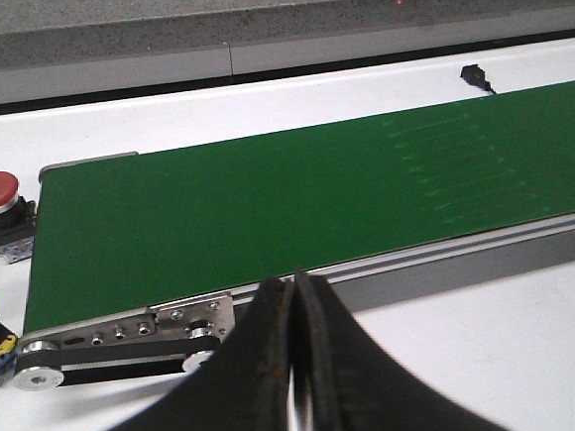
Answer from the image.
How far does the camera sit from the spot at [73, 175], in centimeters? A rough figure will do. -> 39
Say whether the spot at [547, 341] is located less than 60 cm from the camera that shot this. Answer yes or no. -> Yes.
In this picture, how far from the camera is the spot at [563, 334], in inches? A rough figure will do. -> 15
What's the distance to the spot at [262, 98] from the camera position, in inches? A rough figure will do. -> 23
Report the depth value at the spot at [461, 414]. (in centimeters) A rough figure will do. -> 6
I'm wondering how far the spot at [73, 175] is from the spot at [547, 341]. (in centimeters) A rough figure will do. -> 39
